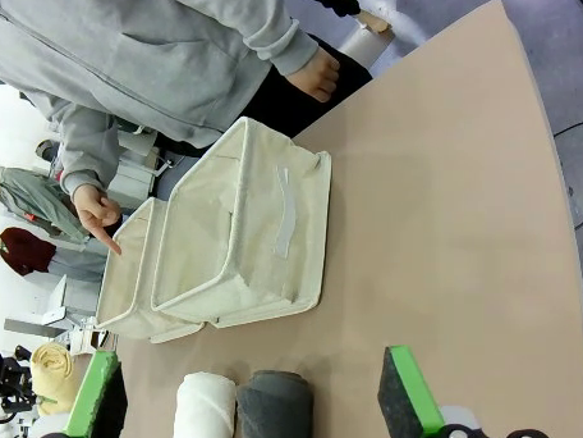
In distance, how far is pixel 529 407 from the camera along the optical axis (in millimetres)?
300

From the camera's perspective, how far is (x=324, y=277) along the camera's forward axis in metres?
0.559

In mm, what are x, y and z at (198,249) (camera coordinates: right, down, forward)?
(-155, 50, 764)

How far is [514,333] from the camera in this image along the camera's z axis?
0.334 metres

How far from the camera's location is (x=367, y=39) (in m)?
1.982

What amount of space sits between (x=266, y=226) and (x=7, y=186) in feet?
8.864

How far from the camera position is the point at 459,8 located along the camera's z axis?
1.626m

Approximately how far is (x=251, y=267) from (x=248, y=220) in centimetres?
5.1

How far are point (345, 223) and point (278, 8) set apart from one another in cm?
28.8

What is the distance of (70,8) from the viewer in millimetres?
538

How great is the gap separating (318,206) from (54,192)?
2.617 metres

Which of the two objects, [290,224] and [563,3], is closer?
[290,224]

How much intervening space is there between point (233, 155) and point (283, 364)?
0.953ft

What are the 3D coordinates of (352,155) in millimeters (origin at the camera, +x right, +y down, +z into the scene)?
(78, -81, 588)

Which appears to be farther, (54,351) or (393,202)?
(54,351)

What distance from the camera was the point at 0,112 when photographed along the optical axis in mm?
5338

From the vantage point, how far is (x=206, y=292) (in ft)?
1.787

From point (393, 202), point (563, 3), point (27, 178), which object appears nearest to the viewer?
point (393, 202)

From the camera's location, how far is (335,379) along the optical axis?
19.10 inches

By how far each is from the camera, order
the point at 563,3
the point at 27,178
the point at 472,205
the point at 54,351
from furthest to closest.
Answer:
the point at 27,178 → the point at 563,3 → the point at 54,351 → the point at 472,205

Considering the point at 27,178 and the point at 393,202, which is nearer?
the point at 393,202

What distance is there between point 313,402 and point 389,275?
16.9cm

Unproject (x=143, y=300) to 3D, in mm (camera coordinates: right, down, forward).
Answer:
(-241, 132, 725)
